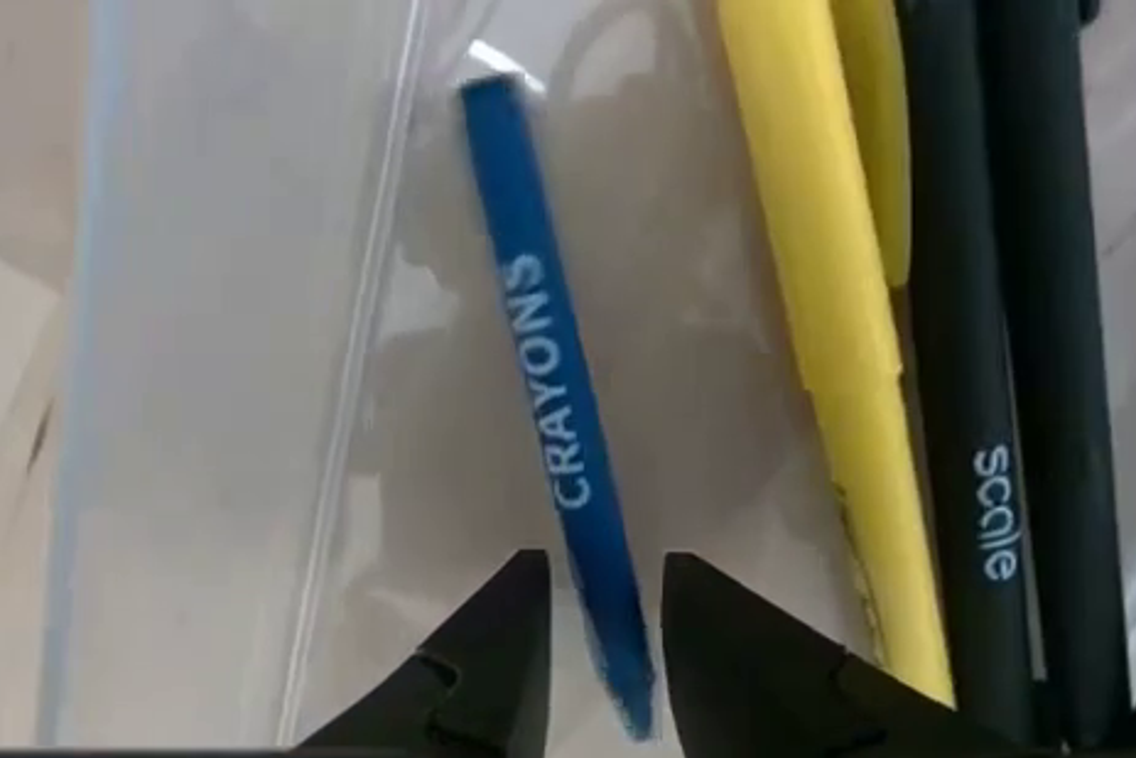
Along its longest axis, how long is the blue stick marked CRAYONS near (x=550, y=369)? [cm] 8.7 cm
